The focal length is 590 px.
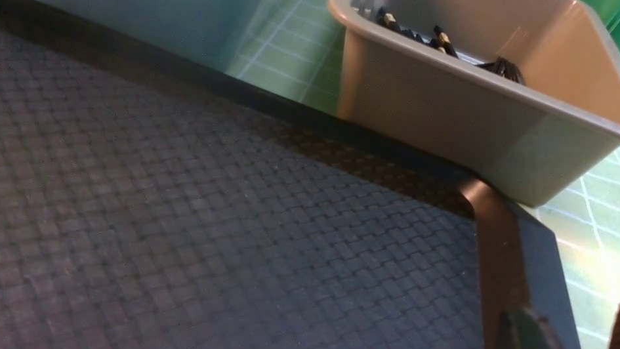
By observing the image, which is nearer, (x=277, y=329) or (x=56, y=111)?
(x=277, y=329)

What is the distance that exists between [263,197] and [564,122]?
191mm

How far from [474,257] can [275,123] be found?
159mm

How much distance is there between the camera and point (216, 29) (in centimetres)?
40.6

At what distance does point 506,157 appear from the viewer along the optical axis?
40.1 cm

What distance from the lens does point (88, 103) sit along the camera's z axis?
1.198 ft

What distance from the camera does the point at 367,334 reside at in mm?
288

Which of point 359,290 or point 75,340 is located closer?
point 75,340

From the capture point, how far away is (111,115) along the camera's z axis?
0.363m

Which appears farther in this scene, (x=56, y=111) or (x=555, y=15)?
(x=555, y=15)

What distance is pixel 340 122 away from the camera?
0.417 meters

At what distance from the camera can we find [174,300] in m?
0.272

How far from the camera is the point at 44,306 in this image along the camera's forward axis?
0.825 ft

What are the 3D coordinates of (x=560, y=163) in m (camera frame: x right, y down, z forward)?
(0.169, -0.007, 0.390)

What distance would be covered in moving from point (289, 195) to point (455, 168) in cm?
13.1

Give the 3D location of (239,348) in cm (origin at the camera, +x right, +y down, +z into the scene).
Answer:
(-3.1, 7.6, 26.2)

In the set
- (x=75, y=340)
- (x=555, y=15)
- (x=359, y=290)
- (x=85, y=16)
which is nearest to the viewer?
(x=75, y=340)

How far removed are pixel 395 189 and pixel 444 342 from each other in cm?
12.1

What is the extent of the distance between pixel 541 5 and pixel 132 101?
0.428 m

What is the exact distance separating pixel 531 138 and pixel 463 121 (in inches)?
1.77

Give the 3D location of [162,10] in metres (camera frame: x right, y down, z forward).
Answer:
(-0.096, -0.108, 0.407)

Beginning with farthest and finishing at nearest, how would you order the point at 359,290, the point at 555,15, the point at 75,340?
1. the point at 555,15
2. the point at 359,290
3. the point at 75,340

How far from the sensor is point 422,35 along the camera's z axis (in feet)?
2.128
